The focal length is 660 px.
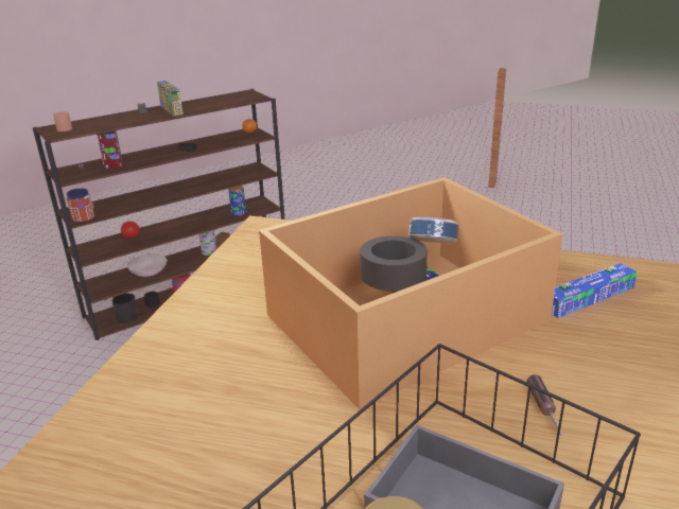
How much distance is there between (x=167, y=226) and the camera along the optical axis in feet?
9.257

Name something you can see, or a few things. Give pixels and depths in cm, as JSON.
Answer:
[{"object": "box", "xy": [592, 288], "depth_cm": 116.5}, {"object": "screwdriver", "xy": [543, 400], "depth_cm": 93.6}, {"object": "can", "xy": [433, 230], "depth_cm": 110.6}]

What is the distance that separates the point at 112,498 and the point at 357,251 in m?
0.590

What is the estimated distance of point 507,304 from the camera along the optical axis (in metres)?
1.060

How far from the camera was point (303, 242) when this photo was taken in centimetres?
115.7

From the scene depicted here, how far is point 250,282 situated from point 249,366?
0.262 m

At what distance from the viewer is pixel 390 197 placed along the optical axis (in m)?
1.223

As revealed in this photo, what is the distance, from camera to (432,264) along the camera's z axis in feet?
4.351

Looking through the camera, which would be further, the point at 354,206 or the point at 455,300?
the point at 354,206

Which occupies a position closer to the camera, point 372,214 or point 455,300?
point 455,300

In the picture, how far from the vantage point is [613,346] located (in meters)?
1.076

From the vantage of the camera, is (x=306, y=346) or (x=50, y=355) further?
(x=50, y=355)

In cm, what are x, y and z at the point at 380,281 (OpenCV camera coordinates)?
(6.7, 4.4, 108.5)

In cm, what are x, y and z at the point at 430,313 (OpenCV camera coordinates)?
(13.3, 8.6, 96.5)

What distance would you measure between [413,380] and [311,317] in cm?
18.3

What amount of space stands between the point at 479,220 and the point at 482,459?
517 millimetres

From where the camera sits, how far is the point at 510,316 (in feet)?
3.535

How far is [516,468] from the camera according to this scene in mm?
796
